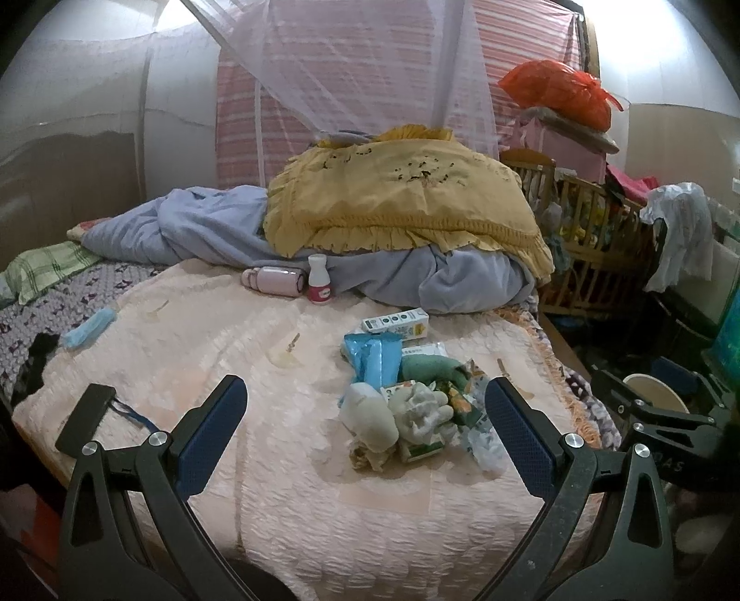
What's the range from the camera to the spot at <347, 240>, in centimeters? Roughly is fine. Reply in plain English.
I'd estimate 61 cm.

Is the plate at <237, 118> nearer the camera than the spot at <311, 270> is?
I don't see the plate anywhere in the frame.

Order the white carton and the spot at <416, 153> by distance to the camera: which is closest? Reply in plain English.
Closer: the white carton

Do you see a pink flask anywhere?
yes

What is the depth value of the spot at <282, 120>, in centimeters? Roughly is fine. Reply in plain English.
I'd estimate 129 cm.

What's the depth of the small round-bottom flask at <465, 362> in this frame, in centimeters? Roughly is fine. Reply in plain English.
This image doesn't seem to have a small round-bottom flask in it.

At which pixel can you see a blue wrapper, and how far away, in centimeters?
<374, 361>, 41 cm

